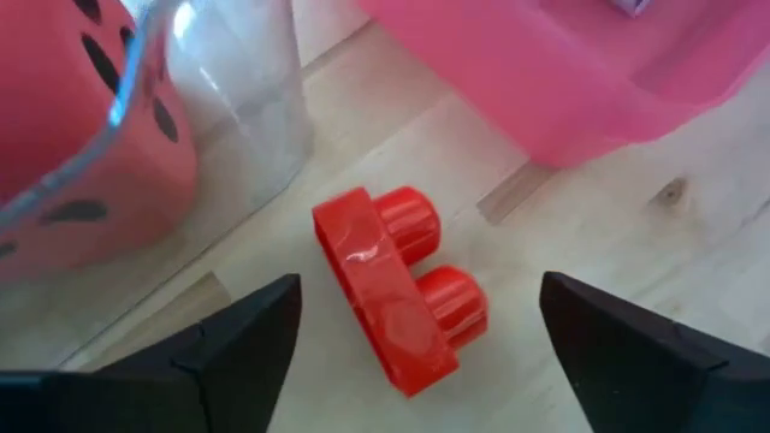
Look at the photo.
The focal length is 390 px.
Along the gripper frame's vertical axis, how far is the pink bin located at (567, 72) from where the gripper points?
Up 5.7 centimetres.

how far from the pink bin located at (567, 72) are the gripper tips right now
7.0 centimetres.

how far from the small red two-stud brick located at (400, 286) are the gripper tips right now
0.9 centimetres.

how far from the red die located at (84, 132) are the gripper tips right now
9.1 centimetres.

